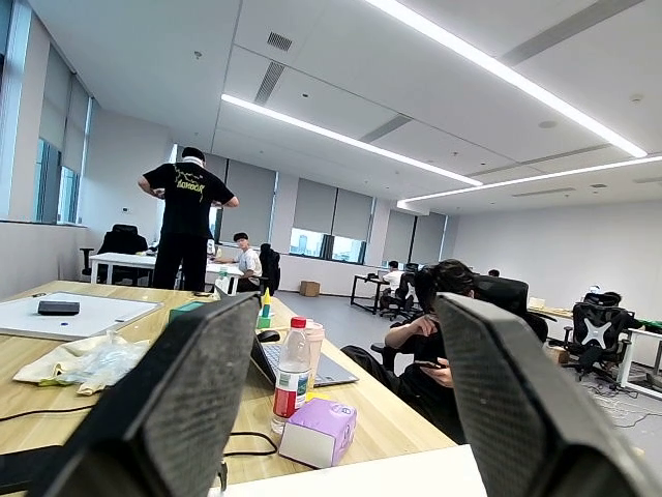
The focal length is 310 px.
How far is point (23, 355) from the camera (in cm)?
60.6
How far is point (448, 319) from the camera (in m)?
0.089
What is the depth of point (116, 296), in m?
1.103
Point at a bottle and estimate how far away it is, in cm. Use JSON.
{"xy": [295, 349], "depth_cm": 55.9}
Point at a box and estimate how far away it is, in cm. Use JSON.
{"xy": [318, 434], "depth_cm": 46.7}
